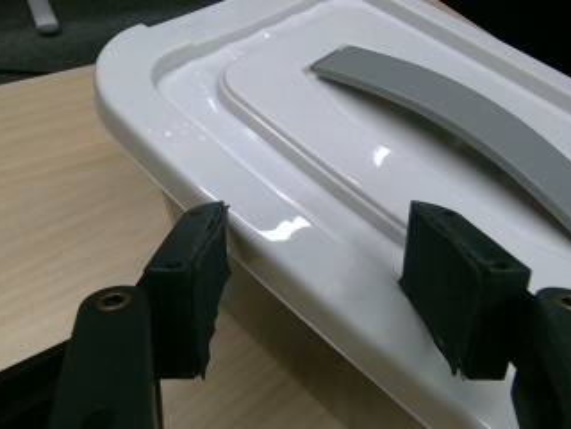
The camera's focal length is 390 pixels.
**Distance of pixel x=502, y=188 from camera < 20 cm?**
Yes

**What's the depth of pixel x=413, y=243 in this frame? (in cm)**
~8.9 cm

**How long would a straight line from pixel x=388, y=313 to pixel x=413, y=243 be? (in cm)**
~1.8 cm

